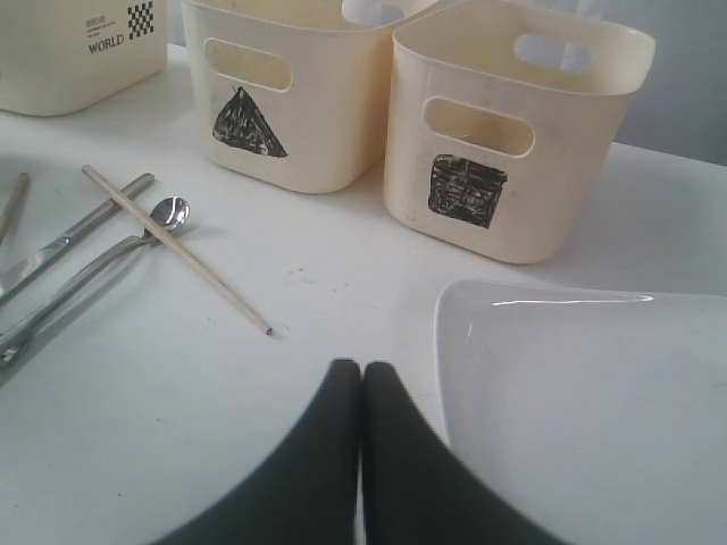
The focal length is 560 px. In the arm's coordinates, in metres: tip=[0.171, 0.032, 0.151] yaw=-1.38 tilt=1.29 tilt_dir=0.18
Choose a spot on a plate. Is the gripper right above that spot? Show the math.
Plate: at (591, 387)
Spot straight below the gripper: below the picture
Error right in the picture ≈ 0.149 m
Error up in the picture ≈ 0.145 m
Picture right, in the arm's axes = (cos(yaw), sin(yaw)) = (cos(-1.38), sin(-1.38)) = (0.190, -0.982)
Picture up, in the arm's axes = (-sin(yaw), cos(yaw)) = (0.982, 0.190)
Move = error right * picture right + error up * picture up = 0.149 * (0.190, -0.982) + 0.145 * (0.982, 0.190) = (0.171, -0.119) m
New position = tip + move = (0.171, 0.032) + (0.171, -0.119) = (0.342, -0.087) m
Distance to move = sqrt(0.171^2 + (-0.119)^2) = 0.208 m
Lined up (within 0.02 m)? 0.208 >= 0.02, so no
